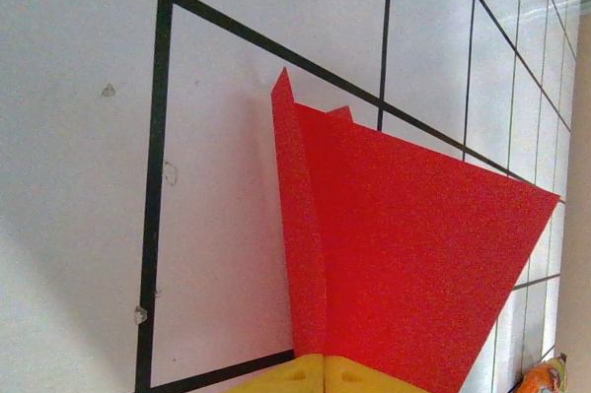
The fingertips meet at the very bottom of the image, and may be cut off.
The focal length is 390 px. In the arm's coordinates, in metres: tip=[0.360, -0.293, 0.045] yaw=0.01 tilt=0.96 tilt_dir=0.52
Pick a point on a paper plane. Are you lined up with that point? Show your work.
Paper plane: at (414, 261)
Where the gripper would land if it went straight down: (229, 345)
Offset right in the image ≈ 0.058 m
Offset up in the image ≈ 0.022 m
Image right, in the arm's axes = (cos(yaw), sin(yaw)) = (cos(0.01), sin(0.01)) = (1.000, 0.010)
Image up, in the arm's axes = (-sin(yaw), cos(yaw)) = (-0.010, 1.000)
Move = offset right · image right + offset up · image up = 0.058 · (1.000, 0.010) + 0.022 · (-0.010, 1.000) = (0.058, 0.023) m
Target = tip + move = (0.360, -0.293) + (0.058, 0.023) = (0.418, -0.270) m
Distance to move = √(0.058² + 0.023²) = 0.062 m
Lined up (within 0.02 m)? 0.062 ≥ 0.02, so no
